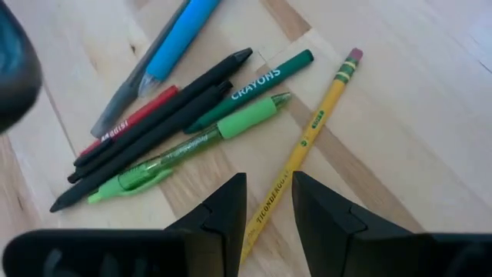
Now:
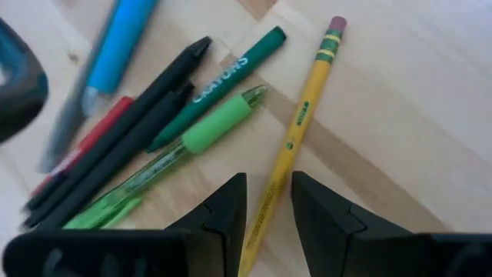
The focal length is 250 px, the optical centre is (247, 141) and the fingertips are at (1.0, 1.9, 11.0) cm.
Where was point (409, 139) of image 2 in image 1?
[400, 153]
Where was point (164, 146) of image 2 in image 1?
[199, 130]
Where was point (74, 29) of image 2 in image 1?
[138, 26]
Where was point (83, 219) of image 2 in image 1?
[121, 181]
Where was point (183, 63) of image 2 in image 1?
[227, 66]
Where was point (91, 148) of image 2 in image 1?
[138, 123]
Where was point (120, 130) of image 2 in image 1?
[165, 111]
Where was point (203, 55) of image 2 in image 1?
[243, 62]
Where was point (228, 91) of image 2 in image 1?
[259, 94]
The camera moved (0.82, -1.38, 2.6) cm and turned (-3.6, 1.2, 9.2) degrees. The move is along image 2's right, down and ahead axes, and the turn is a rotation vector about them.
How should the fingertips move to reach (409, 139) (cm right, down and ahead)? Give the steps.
Match in image 1: (400, 153)
Lens distortion: small
Without the rotation = (400, 153) rotated by (3.6, -1.2, -9.2) degrees = (392, 113)
Disparity in y = 113 − 139 = -26 px
Pixels from centre = 113 − 141 = -28 px
Depth = (focal length × move down − pixels from centre × move ahead) ÷ disparity = (250 × (-1.38) − (-28) × 2.6) ÷ (-26) = (-345 − (-72.8)) ÷ (-26) = -272.2 ÷ (-26) = 10.5 cm
Right of the camera = (x − centre x) × depth ÷ focal length = (409 − 247) × 10.5 ÷ 250 = 6.8 cm
Down from the camera = (y − centre y) × depth ÷ focal length = (139 − 141) × 10.5 ÷ 250 = -0.1 cm
From the fingertips = (right, down, depth) − fingertips = (6.8, -0.1, 10.5) − (1.0, 1.9, 11.0) = (5.8, -2.0, -0.5) cm
Between the fingers? no
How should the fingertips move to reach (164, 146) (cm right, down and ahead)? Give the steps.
Match in image 1: (199, 130)
Lens distortion: small
Without the rotation = (199, 130) rotated by (3.6, -1.2, -9.2) degrees = (191, 123)
Disparity in x = 191 − 164 = 27 px
Pixels from centre = 191 − 247 = -56 px
Depth = (focal length × move right − pixels from centre × move ahead) ÷ disparity = (250 × 0.82 − (-56) × 2.6) ÷ 27 = (205 − (-145.6)) ÷ 27 = 350.6 ÷ 27 = 13.0 cm
Right of the camera = (x − centre x) × depth ÷ focal length = (164 − 247) × 13.0 ÷ 250 = -4.3 cm
Down from the camera = (y − centre y) × depth ÷ focal length = (146 − 141) × 13.0 ÷ 250 = 0.3 cm
From the fingertips = (right, down, depth) − fingertips = (-4.3, 0.3, 13.0) − (1.0, 1.9, 11.0) = (-5.3, -1.6, 2.0) cm
Between the fingers? no
